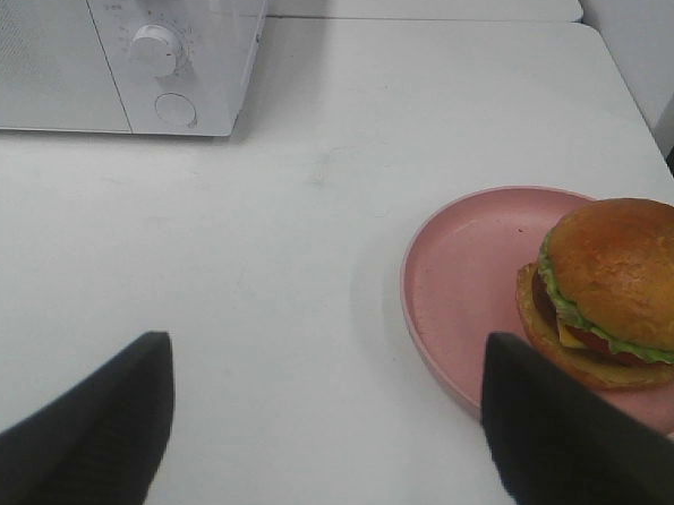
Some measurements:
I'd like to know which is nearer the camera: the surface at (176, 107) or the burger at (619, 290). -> The burger at (619, 290).
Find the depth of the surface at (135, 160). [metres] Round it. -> About 0.52 metres.
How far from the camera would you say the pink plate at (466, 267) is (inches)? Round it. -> About 17 inches.
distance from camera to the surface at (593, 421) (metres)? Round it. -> About 0.09 metres.
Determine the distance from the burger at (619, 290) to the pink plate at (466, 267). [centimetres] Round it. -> About 13 centimetres.
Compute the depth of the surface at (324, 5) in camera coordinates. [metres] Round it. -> About 0.71 metres.
